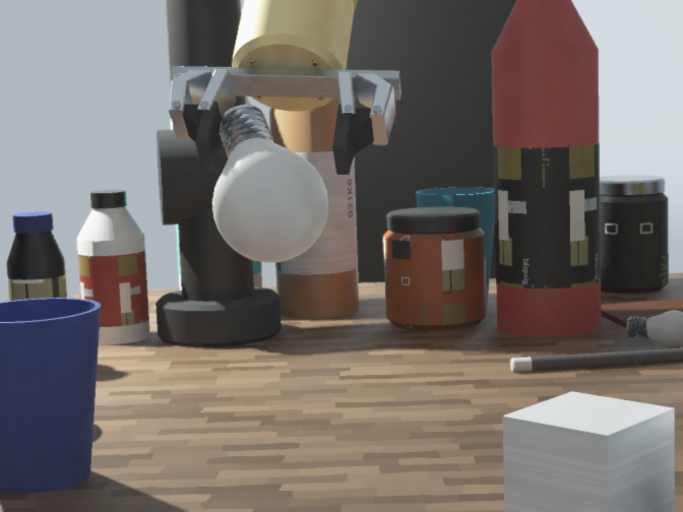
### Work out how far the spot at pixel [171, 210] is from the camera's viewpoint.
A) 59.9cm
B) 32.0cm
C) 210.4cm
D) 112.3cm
D

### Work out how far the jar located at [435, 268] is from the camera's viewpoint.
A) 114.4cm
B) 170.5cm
A

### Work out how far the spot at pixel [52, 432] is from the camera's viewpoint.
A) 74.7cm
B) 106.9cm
A

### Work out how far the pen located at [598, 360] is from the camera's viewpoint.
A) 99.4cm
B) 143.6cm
A

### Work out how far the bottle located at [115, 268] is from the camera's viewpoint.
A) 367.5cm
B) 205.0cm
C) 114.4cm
C

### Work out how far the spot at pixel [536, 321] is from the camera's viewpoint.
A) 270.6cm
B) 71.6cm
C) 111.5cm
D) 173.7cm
C

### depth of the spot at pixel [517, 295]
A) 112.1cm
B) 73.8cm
A

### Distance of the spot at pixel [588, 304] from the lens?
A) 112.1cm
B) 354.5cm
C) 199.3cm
A

